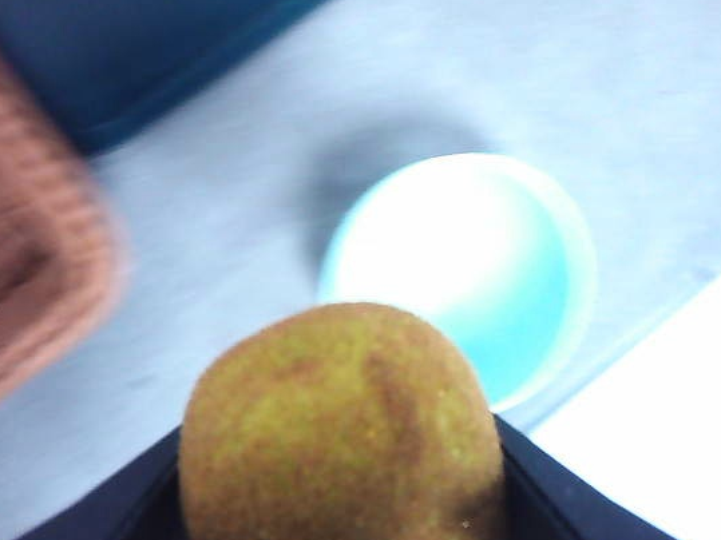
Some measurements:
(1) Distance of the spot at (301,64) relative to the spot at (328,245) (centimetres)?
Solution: 9.2cm
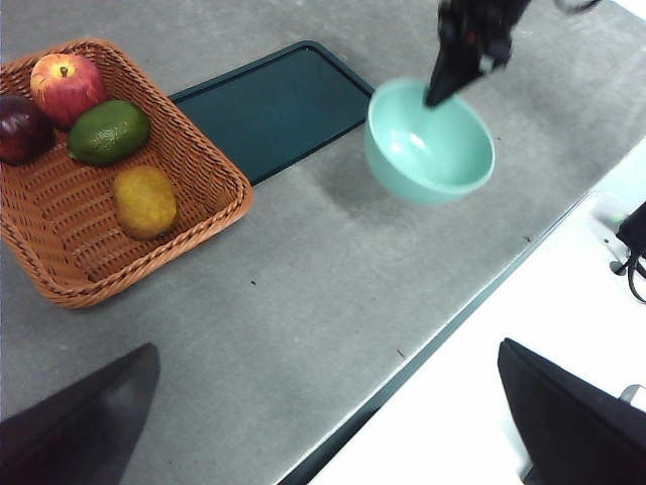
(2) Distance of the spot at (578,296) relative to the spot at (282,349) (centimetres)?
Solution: 32.7cm
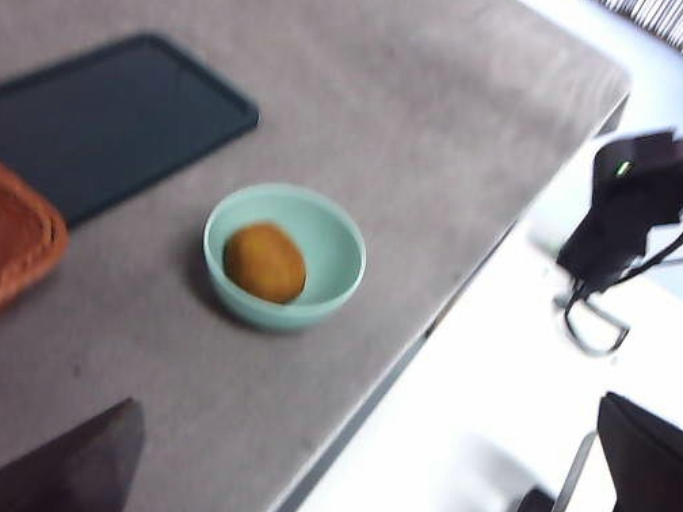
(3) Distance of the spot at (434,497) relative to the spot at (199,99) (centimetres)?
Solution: 43.1cm
